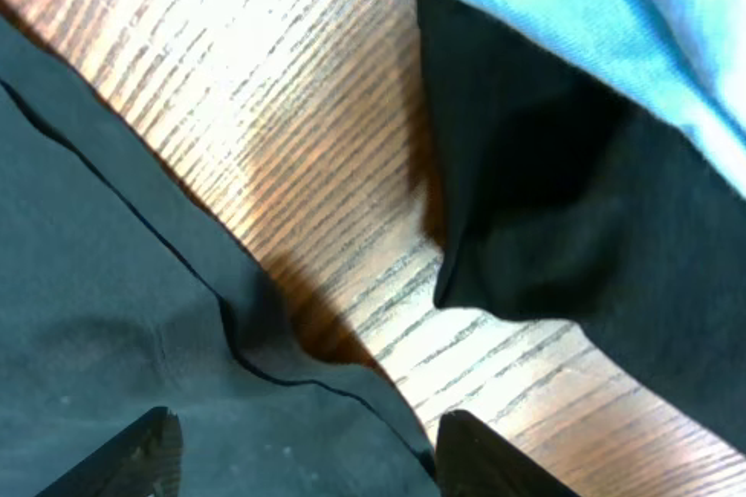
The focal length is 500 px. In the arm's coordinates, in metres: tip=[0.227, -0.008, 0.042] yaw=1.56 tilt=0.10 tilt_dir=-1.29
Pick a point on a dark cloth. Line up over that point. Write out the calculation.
Dark cloth: pixel (606, 237)
Going straight down, the gripper lands at: (325, 296)
Offset right in the picture ≈ 0.057 m
Offset up in the picture ≈ 0.034 m
Picture right, in the arm's axes = (cos(yaw), sin(yaw)) = (cos(1.56), sin(1.56)) = (0.011, 1.000)
Picture up, in the arm's axes = (-sin(yaw), cos(yaw)) = (-1.000, 0.011)
Move = offset right × picture right + offset up × picture up = 0.057 × (0.011, 1.000) + 0.034 × (-1.000, 0.011) = (-0.033, 0.057) m
Goal = tip + move = (0.227, -0.008) + (-0.033, 0.057) = (0.194, 0.049) m
Length of the move = √((-0.033)² + 0.057²) = 0.066 m
Lined up already (within 0.02 m)? 0.066 ≥ 0.02, so no
